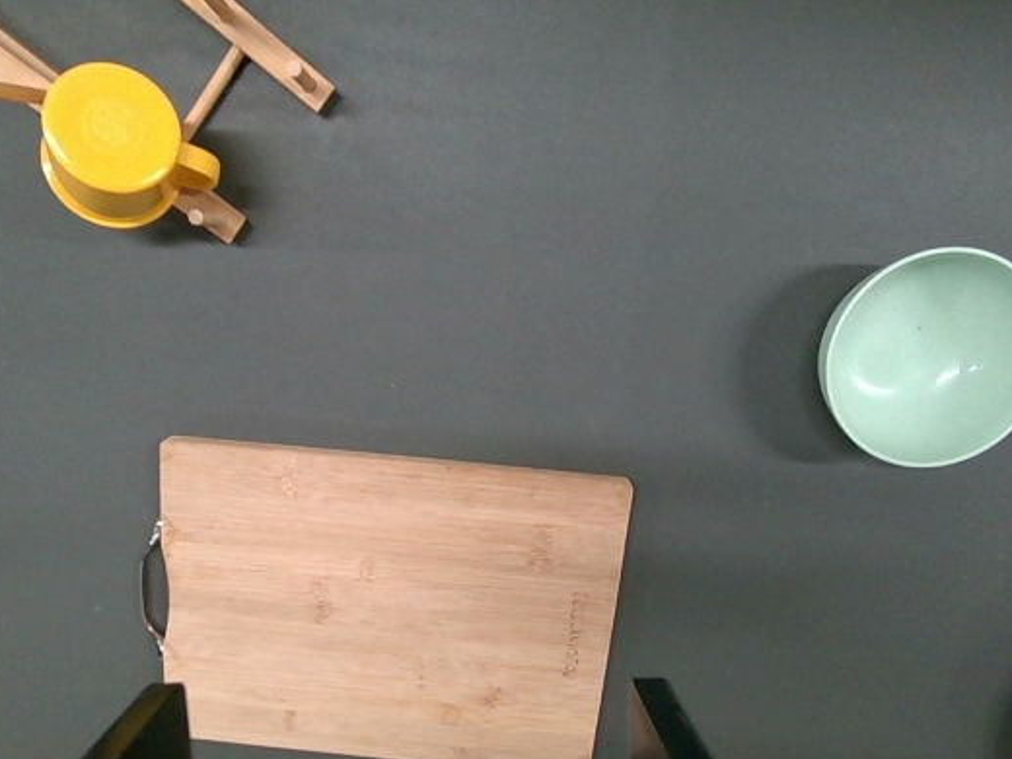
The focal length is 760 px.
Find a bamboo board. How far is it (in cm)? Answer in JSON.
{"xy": [372, 606], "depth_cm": 55.0}
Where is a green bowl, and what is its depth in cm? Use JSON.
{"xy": [935, 349], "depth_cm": 49.7}
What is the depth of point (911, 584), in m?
0.55
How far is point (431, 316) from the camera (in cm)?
51.1
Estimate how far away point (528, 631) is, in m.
0.55
